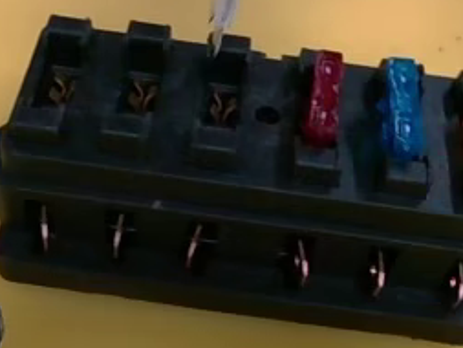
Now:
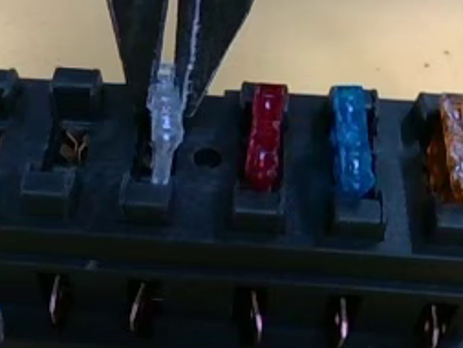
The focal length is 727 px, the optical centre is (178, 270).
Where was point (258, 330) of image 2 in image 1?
[304, 275]
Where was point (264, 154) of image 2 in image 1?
[325, 114]
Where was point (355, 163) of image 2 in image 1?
[407, 128]
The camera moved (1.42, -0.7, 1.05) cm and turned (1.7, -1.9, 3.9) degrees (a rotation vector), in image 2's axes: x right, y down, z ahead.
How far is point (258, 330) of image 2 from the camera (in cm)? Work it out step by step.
Match in image 1: (304, 275)
Lens distortion: small
Without the rotation = (304, 275) rotated by (-1.7, 1.9, -3.9) degrees = (330, 287)
Disparity in x = 330 - 258 = 72 px
Pixels from centre = 330 - 178 = 152 px
Depth = (focal length * move right - pixels from centre * move ahead) / disparity = (727 * 1.42 - 152 * 1.05) / 72 = (1032.34 - 159.6) / 72 = 872.74 / 72 = 12.1 cm
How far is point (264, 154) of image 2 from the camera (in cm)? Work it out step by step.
Match in image 1: (325, 114)
Lens distortion: small
Without the rotation = (325, 114) rotated by (-1.7, 1.9, -3.9) degrees = (339, 125)
Disparity in x = 339 - 264 = 75 px
Pixels from centre = 339 - 178 = 161 px
Depth = (focal length * move right - pixels from centre * move ahead) / disparity = (727 * 1.42 - 161 * 1.05) / 75 = (1032.34 - 169.05) / 75 = 863.29 / 75 = 11.5 cm
